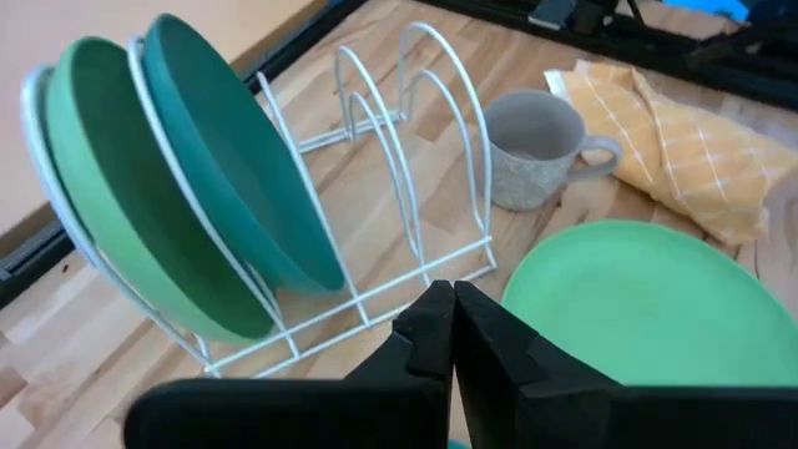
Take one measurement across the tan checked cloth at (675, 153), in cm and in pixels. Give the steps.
True span ≈ 26.1 cm
Edge pixels: (552, 91), (764, 199)
Span in the image = √((764 − 552)² + (199 − 91)²) = 238 px
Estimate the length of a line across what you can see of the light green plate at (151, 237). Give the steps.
True span ≈ 18.4 cm
Edge pixels: (61, 60), (212, 338)
Span in the image = √((212 − 61)² + (338 − 60)²) = 316 px
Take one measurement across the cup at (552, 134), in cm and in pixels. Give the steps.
True span ≈ 10.2 cm
Edge pixels: (549, 93), (558, 189)
Span in the image = √((558 − 549)² + (189 − 93)²) = 96 px
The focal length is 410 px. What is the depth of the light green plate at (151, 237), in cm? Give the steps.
Depth = focal length × true span ÷ span in the image = 410 × 18.4 ÷ 316 = 23.9 cm
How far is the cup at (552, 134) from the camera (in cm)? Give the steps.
Depth = focal length × true span ÷ span in the image = 410 × 10.2 ÷ 96 = 43.6 cm
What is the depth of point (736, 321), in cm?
35.9
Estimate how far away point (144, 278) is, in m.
0.221
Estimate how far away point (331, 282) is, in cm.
33.1
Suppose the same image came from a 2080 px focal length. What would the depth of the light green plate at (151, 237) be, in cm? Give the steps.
Depth = focal length × true span ÷ span in the image = 2080 × 18.4 ÷ 316 = 121.1 cm
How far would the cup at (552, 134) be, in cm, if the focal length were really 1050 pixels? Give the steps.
Depth = focal length × true span ÷ span in the image = 1050 × 10.2 ÷ 96 = 111.6 cm
